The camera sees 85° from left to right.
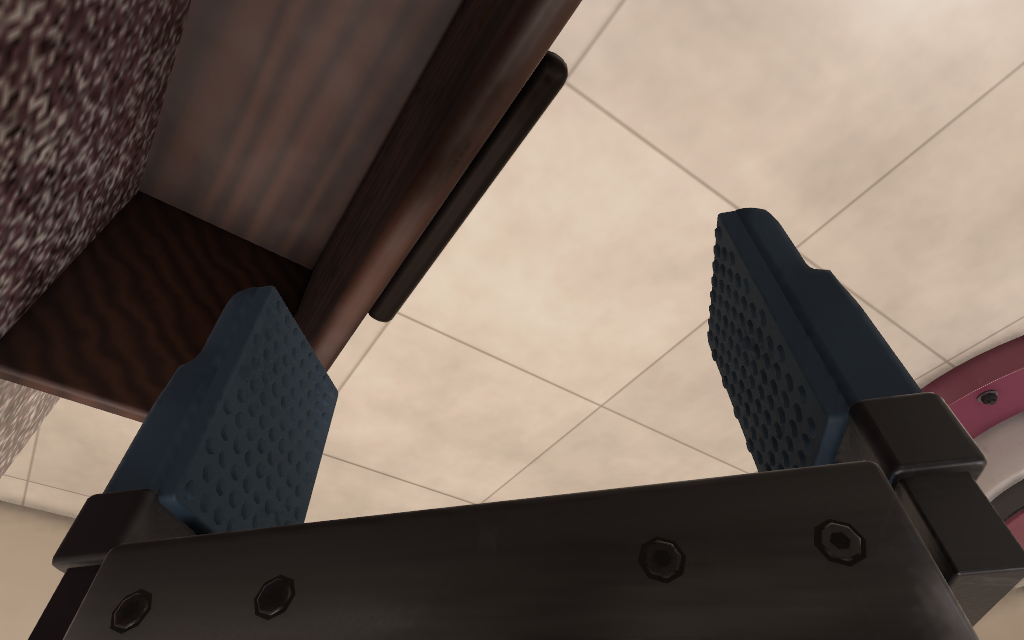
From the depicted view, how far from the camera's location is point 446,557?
0.208 ft

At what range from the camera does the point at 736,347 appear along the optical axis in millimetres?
112

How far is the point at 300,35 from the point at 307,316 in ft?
0.52

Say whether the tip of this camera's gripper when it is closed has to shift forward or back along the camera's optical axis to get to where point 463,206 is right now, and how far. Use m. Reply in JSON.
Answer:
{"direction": "forward", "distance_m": 0.119}

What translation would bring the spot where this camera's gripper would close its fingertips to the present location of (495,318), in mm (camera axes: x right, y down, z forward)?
(-19, -1, 604)

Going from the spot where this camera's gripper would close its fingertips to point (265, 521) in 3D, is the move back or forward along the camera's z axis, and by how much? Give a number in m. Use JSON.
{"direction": "back", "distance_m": 0.023}

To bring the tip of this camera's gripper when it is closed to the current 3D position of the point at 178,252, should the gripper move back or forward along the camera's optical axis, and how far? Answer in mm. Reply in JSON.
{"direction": "forward", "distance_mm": 234}

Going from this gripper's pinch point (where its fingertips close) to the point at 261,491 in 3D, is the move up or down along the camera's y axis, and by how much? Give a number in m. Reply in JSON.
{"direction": "down", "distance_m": 0.034}

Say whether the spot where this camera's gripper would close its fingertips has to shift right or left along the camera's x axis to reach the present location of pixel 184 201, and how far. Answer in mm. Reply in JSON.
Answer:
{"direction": "left", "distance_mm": 222}

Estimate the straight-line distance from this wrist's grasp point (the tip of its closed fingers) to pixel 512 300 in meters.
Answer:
0.58

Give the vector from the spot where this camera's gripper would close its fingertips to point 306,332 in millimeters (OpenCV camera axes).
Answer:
(-102, 8, 153)

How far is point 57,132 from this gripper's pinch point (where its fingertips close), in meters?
0.22

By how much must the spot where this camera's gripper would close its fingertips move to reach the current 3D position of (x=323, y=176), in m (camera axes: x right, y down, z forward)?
(-0.123, -0.094, 0.242)

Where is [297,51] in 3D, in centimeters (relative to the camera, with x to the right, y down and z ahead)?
(-12.2, -15.3, 32.1)

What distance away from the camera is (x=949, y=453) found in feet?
0.22

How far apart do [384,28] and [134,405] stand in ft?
0.79

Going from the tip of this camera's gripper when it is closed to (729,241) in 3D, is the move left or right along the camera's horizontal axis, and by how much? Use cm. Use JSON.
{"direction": "right", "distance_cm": 4.4}

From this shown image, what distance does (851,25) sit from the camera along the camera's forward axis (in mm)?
504

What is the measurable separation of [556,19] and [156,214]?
32.8 cm

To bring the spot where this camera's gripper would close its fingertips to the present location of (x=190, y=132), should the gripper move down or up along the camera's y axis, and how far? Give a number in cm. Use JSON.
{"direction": "up", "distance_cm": 11.6}
